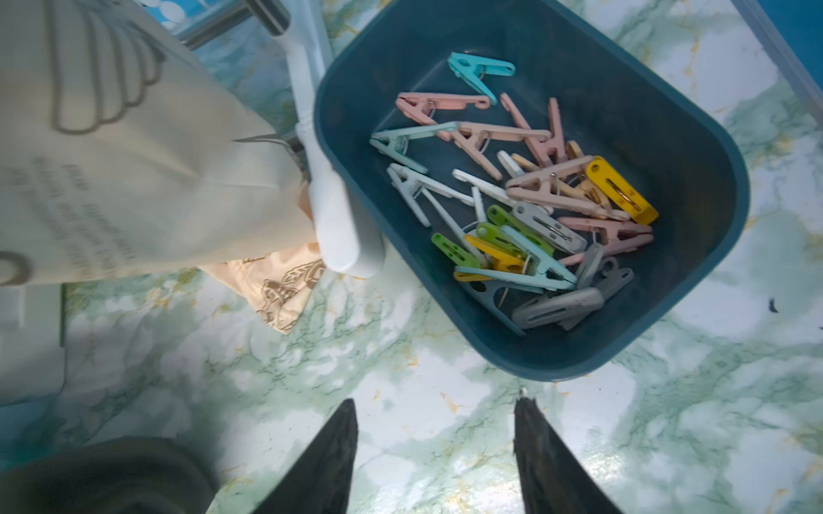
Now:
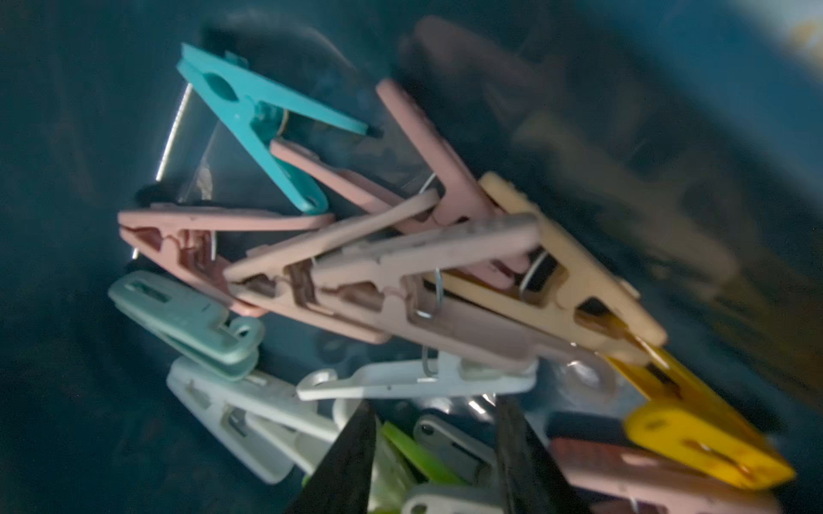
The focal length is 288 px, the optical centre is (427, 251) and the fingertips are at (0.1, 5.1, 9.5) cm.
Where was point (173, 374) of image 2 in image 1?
[394, 164]
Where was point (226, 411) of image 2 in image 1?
[416, 184]
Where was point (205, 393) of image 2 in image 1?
[406, 174]
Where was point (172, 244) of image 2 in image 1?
[422, 103]
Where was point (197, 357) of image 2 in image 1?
[404, 163]
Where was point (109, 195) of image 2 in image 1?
[397, 88]
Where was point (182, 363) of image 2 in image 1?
[396, 163]
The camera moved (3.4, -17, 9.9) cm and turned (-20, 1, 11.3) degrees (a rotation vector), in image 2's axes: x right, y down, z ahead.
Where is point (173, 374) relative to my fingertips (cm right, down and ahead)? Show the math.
In image 1: (394, 164)
Lens distortion: small
Without the rotation = (394, 164) rotated by (20, -1, -11.3) degrees = (351, 47)
Disparity in y = 47 - 374 = -327 px
Pixels from centre = 47 - 251 = -204 px
Depth = (focal length * move down - pixels from centre * move ahead) / disparity = (288 * (-17) - (-204) * 9.9) / (-327) = (-4896 - (-2019.6)) / (-327) = -2876.4 / (-327) = 8.8 cm
Right of the camera ~ -7.8 cm
Down from the camera ~ 3.5 cm
Offset = (right, down, depth) - fingertips = (-7.8, 3.5, 8.8) - (0.1, 5.1, 9.5) = (-7.9, -1.6, -0.7) cm
Between the fingers? no
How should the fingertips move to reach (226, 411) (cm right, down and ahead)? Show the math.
In image 1: (416, 184)
Lens distortion: small
Without the rotation = (416, 184) rotated by (20, -1, -11.3) degrees = (383, 69)
Disparity in y = 69 - 411 = -342 px
Pixels from centre = 69 - 251 = -182 px
Depth = (focal length * move down - pixels from centre * move ahead) / disparity = (288 * (-17) - (-182) * 9.9) / (-342) = (-4896 - (-1801.8)) / (-342) = -3094.2 / (-342) = 9.0 cm
Right of the camera ~ -6.4 cm
Down from the camera ~ 4.7 cm
Offset = (right, down, depth) - fingertips = (-6.4, 4.7, 9.0) - (0.1, 5.1, 9.5) = (-6.5, -0.4, -0.5) cm
Between the fingers? no
